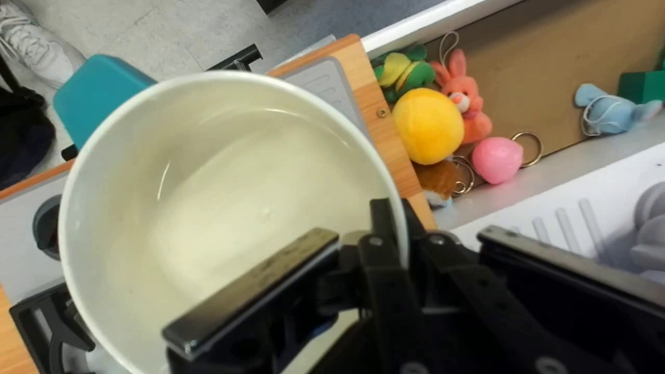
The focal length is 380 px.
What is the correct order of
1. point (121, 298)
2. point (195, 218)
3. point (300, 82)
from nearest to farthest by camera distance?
point (121, 298), point (195, 218), point (300, 82)

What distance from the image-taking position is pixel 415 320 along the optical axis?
0.261 feet

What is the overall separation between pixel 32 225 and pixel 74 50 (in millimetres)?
695

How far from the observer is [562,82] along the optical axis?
0.358m

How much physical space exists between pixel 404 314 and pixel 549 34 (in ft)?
1.200

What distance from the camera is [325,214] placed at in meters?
0.180

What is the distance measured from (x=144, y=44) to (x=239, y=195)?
2.550 feet

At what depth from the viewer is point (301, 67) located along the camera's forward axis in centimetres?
26.6

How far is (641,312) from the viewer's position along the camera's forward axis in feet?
0.289

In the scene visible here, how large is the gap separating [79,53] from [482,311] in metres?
0.968

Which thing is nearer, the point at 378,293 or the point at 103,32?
the point at 378,293

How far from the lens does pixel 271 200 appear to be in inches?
7.22

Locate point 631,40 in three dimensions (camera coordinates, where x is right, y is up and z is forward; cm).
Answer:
(27.7, 13.6, 35.3)

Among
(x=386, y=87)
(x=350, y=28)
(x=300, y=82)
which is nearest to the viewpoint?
(x=300, y=82)

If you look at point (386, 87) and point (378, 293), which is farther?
point (386, 87)

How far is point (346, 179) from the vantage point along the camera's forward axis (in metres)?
0.173

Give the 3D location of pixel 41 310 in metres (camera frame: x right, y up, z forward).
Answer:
(-0.207, -0.088, 0.272)

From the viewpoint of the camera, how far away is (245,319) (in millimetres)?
88

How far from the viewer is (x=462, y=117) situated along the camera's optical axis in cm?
33.3

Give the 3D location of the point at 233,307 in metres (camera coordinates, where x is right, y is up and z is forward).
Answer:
(-0.023, -0.028, 0.090)

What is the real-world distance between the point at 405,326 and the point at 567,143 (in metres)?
0.365

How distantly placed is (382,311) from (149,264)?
130mm

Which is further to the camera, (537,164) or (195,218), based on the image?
(537,164)
